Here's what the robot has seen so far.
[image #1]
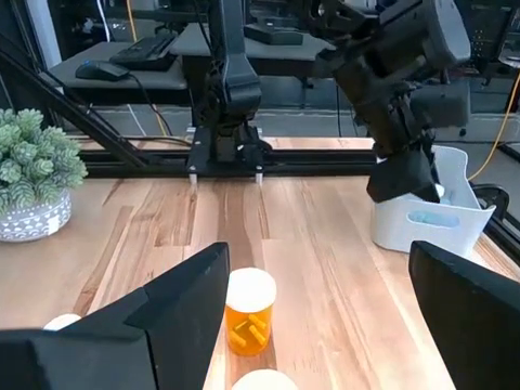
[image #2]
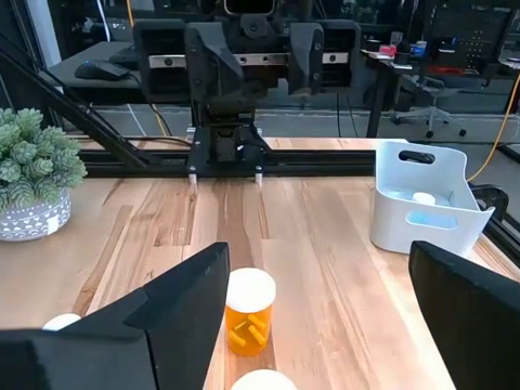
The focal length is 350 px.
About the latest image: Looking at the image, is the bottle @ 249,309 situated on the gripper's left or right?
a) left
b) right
a) left
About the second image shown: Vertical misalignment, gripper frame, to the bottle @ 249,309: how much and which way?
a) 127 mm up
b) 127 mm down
b) 127 mm down
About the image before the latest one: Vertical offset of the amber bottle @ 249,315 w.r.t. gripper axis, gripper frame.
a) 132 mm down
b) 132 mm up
a) 132 mm down
